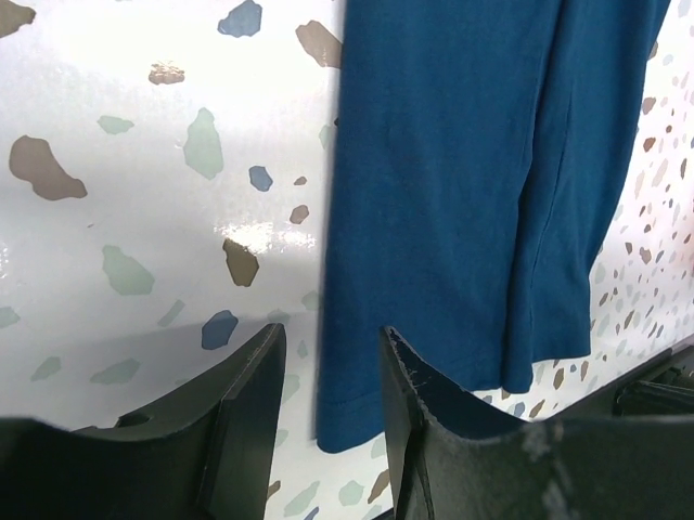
**How far in front of the tool tip does the navy cloth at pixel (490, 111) sit along the gripper's pointing direction, ignoring sideways offset?**
10.5 cm

**Is the navy cloth on the gripper's right or left side?**
right

